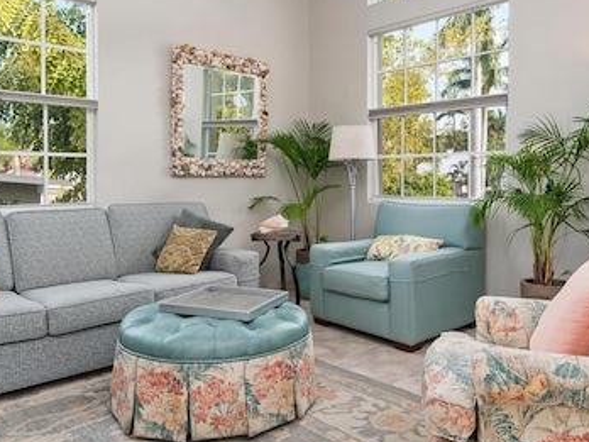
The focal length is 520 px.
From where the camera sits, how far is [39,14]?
3.58 metres

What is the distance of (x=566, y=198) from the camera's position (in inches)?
129

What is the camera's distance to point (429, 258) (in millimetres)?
3413

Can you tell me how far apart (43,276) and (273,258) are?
2.24 m

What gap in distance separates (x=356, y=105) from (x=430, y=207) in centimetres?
134

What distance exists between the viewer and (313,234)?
5199 mm

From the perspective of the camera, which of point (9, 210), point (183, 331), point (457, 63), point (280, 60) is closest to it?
point (183, 331)

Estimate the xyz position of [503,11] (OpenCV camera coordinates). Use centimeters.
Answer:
(159, -160, 378)

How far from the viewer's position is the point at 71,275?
335 centimetres

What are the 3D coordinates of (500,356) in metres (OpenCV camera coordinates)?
(0.56, 0.37, 1.45)

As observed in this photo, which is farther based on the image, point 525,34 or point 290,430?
point 525,34

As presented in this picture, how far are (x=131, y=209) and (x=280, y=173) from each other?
65.6 inches

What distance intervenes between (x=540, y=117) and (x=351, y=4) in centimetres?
214

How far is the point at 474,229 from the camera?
12.4 feet

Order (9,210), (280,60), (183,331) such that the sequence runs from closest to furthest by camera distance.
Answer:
(183,331) → (9,210) → (280,60)

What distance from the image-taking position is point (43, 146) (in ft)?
12.1

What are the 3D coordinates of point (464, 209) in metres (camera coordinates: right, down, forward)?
(1.26, -0.10, 3.81)

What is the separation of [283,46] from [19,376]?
3624mm

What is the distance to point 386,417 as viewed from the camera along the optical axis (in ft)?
7.98

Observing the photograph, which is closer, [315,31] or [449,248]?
[449,248]

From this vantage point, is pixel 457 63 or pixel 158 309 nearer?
pixel 158 309

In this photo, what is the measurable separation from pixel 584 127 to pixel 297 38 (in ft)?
9.52

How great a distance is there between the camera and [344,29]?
484 centimetres
